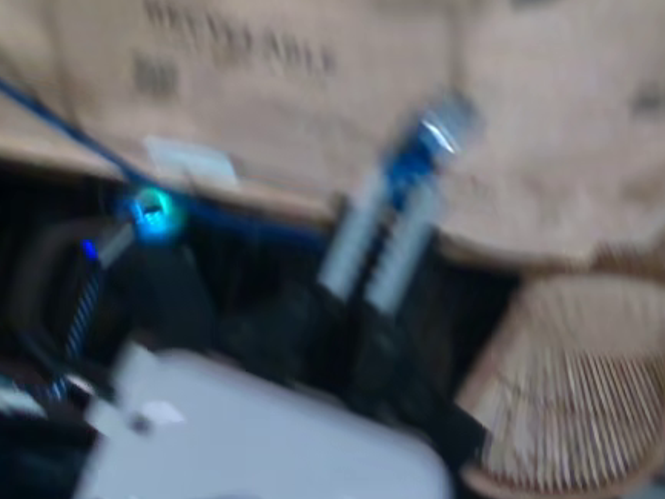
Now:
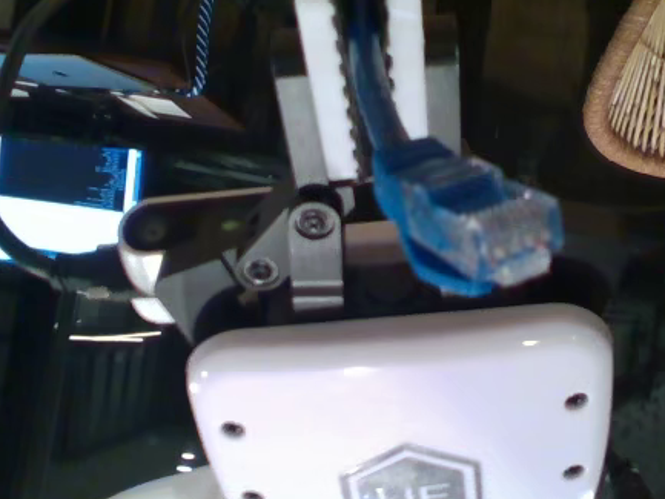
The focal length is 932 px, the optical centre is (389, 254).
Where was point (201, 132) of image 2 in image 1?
[56, 431]
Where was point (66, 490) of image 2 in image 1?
out of view
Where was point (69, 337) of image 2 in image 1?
out of view
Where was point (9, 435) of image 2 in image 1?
out of view
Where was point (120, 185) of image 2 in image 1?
out of view
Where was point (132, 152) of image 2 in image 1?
out of view
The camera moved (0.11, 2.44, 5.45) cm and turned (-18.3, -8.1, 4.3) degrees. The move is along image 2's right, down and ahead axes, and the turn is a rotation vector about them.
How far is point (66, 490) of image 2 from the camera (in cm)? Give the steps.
In image 1: out of view, so can't triangulate
Estimated depth ≈ 259.8 cm
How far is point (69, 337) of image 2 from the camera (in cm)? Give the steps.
In image 1: out of view, so can't triangulate
Estimated depth ≈ 255.8 cm
